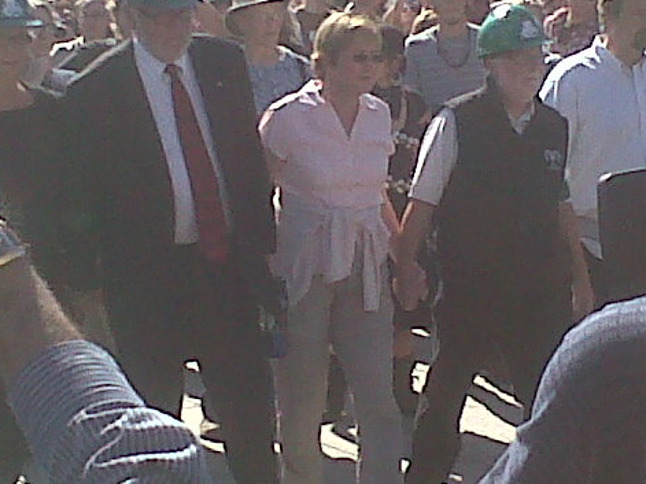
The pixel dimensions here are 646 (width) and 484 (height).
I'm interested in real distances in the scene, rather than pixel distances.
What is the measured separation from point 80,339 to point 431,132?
13.4ft

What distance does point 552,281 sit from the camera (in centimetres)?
572

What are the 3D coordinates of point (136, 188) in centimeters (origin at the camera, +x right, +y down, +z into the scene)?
(-57, -16, 504)

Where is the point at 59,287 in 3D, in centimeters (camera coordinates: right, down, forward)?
(-82, 14, 511)

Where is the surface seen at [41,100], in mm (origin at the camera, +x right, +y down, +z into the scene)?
(-864, -434, 5093)

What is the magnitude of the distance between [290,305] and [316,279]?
0.13 meters

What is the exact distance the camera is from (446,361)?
5795 mm

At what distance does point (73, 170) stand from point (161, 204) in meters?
0.28

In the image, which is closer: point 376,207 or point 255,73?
point 376,207

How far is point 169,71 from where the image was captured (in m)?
5.11

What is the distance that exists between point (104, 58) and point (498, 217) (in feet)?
4.80

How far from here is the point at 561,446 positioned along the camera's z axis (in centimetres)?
186

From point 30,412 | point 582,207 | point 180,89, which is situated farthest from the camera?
point 582,207

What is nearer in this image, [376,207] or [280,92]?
[376,207]

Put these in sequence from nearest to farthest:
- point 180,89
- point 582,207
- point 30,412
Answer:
point 30,412, point 180,89, point 582,207

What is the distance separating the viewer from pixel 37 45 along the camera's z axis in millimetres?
7927

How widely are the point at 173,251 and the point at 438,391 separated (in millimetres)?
1240

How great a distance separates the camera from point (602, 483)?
6.08ft

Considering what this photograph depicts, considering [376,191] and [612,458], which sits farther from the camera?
[376,191]

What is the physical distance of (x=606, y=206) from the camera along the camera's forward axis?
3.26 m

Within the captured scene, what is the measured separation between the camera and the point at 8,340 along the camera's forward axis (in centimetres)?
164

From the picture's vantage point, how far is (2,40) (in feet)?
16.4

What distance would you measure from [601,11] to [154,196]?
7.71 feet
